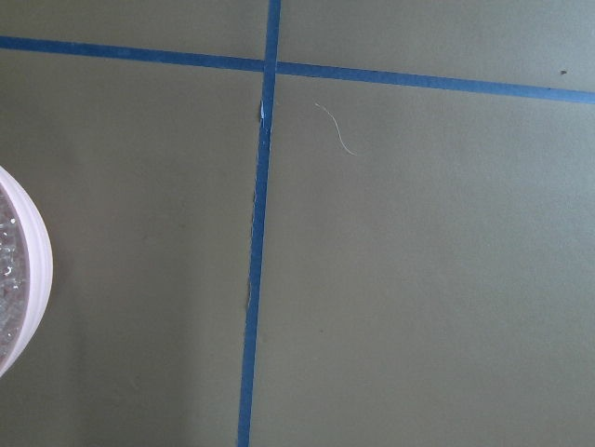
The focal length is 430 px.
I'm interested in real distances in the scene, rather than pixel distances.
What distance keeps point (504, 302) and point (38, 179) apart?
405mm

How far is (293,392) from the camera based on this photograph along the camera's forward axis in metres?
0.364

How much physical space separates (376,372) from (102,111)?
315mm

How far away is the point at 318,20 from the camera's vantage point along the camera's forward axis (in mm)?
362

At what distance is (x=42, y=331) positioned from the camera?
347mm

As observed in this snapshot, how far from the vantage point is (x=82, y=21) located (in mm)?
348

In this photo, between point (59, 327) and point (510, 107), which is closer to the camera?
point (59, 327)

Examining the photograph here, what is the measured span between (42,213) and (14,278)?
2.49 inches

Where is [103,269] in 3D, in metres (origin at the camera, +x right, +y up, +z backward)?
(-0.159, -0.039, -0.350)

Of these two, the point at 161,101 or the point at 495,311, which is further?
the point at 495,311

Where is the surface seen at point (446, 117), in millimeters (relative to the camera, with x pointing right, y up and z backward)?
(128, 90, -371)

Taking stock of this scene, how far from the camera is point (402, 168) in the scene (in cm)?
36.8

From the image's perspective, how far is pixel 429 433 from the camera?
14.66 inches

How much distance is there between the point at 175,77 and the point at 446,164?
0.240 m

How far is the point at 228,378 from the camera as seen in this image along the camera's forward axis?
35.9cm

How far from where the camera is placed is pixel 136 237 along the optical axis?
1.155 feet

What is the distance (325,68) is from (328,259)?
0.161 metres

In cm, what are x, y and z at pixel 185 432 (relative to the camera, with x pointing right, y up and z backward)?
(-9.4, -17.5, -35.7)

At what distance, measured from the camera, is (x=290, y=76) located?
1.185 feet

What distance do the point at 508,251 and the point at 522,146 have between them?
3.66 inches
